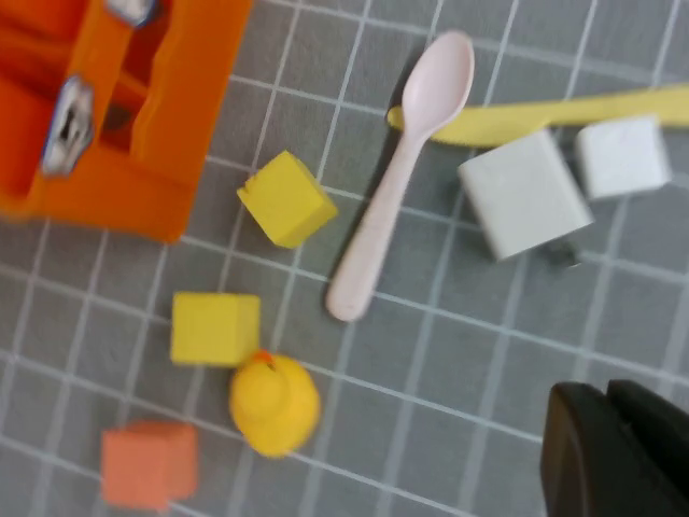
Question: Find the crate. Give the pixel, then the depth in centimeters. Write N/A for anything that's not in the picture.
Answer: 129,108, 31.2 centimeters

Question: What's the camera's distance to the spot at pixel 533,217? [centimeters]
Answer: 30.4 centimeters.

